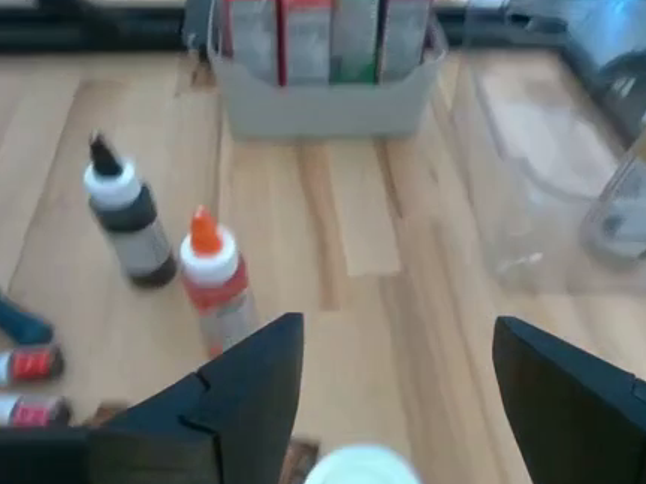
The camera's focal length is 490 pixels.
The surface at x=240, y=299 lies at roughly 273 mm from the camera.
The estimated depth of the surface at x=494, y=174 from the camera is 428 mm.
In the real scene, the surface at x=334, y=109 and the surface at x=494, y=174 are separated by 154 mm, point to point.
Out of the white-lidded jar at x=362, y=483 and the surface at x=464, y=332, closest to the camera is the white-lidded jar at x=362, y=483.
